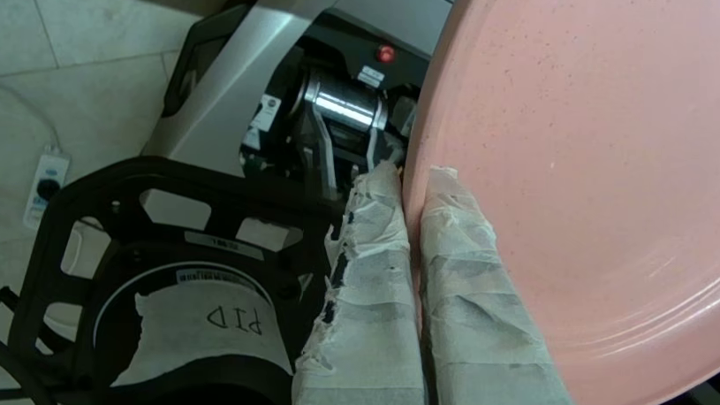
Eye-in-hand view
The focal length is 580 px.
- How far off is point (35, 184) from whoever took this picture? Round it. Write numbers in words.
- One hundred thirteen centimetres
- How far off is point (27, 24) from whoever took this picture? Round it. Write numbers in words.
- One hundred two centimetres
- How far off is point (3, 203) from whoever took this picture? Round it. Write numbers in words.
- One hundred sixteen centimetres
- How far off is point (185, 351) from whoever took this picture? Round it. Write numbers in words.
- Twenty-two centimetres
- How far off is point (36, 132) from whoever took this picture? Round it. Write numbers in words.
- One hundred eleven centimetres
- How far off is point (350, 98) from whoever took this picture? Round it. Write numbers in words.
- Ninety-eight centimetres
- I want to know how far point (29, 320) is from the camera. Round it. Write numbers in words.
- Twenty-nine centimetres
